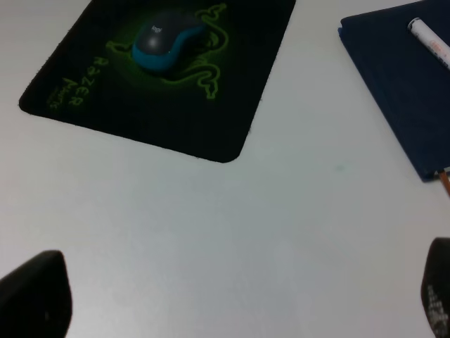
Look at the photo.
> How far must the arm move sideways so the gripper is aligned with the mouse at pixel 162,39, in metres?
Left: 0.071 metres.
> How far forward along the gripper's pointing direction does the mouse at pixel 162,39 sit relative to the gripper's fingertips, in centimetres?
36.6 centimetres.
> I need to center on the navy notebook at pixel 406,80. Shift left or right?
Right.
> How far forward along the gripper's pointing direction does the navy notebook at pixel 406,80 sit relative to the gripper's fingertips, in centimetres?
33.4 centimetres.
